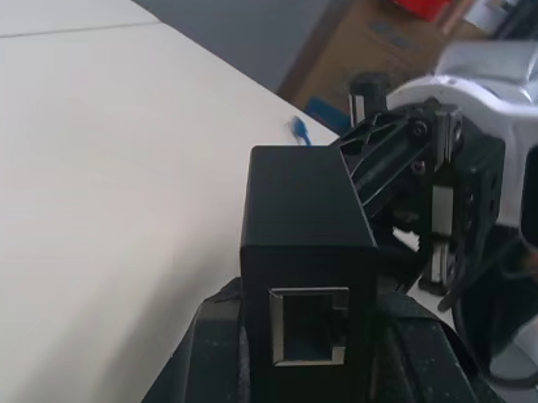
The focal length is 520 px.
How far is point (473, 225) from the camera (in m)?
0.169
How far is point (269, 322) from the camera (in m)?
0.077
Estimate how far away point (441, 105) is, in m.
0.174
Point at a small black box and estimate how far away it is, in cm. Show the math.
Position in the image: (306, 255)
Opposite edges: (246, 328), (367, 328)
Apparent size = 367 - 246 = 121 px
Actual size ~ 1.8 cm
Depth = focal length * actual size / apparent size = 520 * 1.8 / 121 = 7.7 cm
